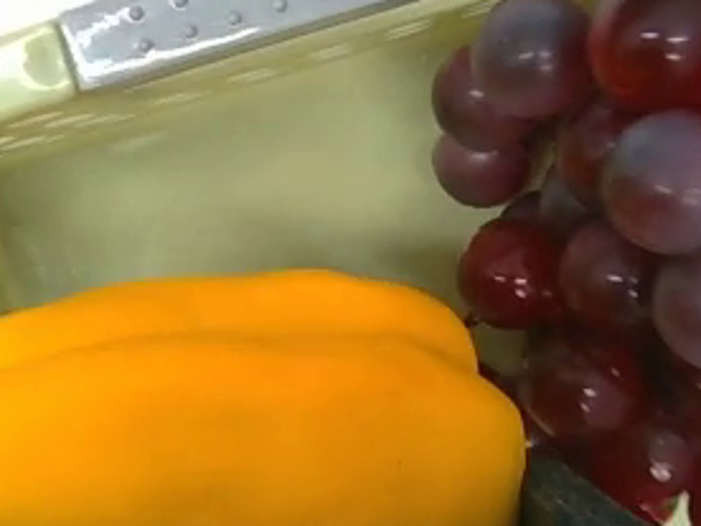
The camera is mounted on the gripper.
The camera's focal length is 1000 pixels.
(1) From the camera, how far is the point at column 1, row 143? (Unit: millimetres)
Solution: 175
(2) From the camera, how far is the point at column 313, row 466? (Unit: millimetres)
Solution: 120
(3) From the camera, how far is the point at column 21, row 31? (Unit: millimetres)
Solution: 138
(4) From the camera, how far is the point at column 651, row 143? (Unit: millimetres)
Solution: 144
(5) From the camera, how far is the point at column 290, row 306? (Unit: millimetres)
Solution: 142
(6) From the camera, how far is the point at column 234, row 364? (Unit: millimetres)
Solution: 123
(7) Less than 79 millimeters from the camera: is that where the point at column 339, row 26 is? Yes or no?
Solution: no
(8) What is the true 3D distance from the point at column 21, row 31 to the point at column 651, row 143? (Unit: millimetres)
Solution: 89
